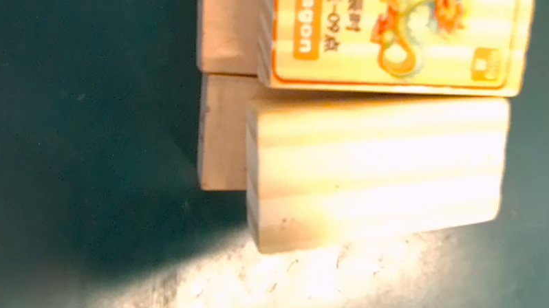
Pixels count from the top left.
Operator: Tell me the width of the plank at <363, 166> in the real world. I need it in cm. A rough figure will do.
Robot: 3 cm
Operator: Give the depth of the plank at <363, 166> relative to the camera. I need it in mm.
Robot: 101 mm
